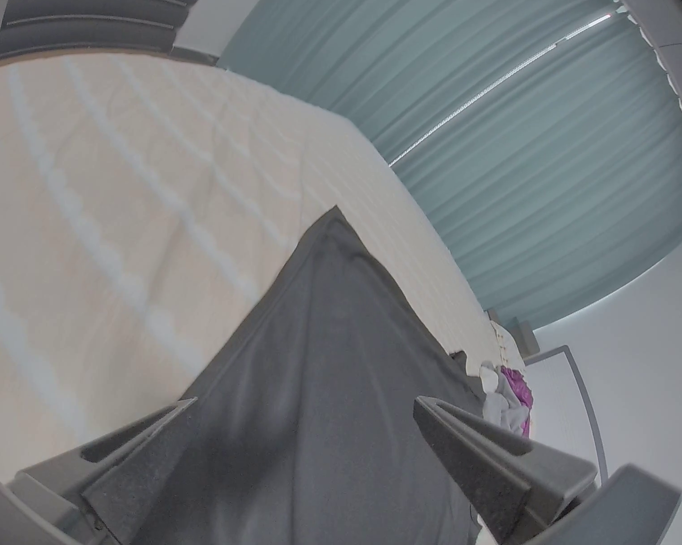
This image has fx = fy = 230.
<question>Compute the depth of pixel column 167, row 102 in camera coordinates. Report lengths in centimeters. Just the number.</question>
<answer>21.5</answer>
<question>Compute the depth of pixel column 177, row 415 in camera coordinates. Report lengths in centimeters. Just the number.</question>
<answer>6.3</answer>
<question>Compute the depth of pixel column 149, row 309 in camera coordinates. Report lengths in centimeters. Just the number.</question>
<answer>11.7</answer>
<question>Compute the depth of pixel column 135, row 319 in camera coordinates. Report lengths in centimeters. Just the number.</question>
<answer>10.8</answer>
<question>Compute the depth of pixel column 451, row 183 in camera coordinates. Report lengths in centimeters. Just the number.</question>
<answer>137.0</answer>
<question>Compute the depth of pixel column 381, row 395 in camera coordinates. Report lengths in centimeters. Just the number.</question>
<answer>23.6</answer>
